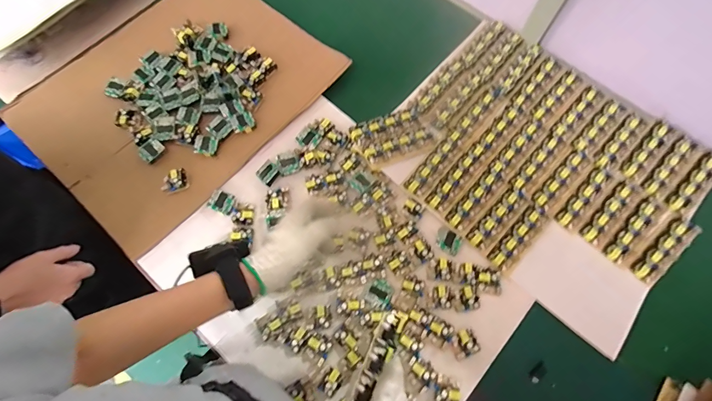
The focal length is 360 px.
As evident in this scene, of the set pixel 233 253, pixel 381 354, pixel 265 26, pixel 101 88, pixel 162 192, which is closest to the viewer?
pixel 381 354

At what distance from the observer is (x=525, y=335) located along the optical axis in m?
0.537

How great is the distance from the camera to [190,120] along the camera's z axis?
2.110ft

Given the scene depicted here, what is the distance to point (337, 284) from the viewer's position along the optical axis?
55.1 centimetres

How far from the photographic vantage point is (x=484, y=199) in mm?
600

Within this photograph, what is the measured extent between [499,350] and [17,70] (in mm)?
1011

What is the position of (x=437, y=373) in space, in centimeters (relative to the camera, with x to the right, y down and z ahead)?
(11.3, 24.1, 50.6)

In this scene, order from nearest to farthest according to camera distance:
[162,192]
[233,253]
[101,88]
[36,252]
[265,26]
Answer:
1. [233,253]
2. [36,252]
3. [162,192]
4. [101,88]
5. [265,26]

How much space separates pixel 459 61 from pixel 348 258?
1.429 feet

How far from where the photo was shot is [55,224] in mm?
516

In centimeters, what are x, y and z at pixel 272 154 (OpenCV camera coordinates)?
(-14.5, -7.9, 62.9)

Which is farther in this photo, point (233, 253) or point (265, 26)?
point (265, 26)

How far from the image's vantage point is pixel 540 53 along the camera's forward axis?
2.325 feet

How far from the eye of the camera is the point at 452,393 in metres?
0.490

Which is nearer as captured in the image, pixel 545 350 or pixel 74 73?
pixel 545 350

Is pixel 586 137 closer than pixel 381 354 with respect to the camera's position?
No

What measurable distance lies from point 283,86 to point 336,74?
0.333 feet

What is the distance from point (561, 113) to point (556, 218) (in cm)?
20.6

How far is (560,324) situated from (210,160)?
2.038 ft

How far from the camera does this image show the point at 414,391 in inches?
19.76

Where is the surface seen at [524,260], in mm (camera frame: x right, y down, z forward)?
(266, 95, 573)

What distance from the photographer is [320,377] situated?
512mm

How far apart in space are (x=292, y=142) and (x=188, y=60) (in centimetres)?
26.8
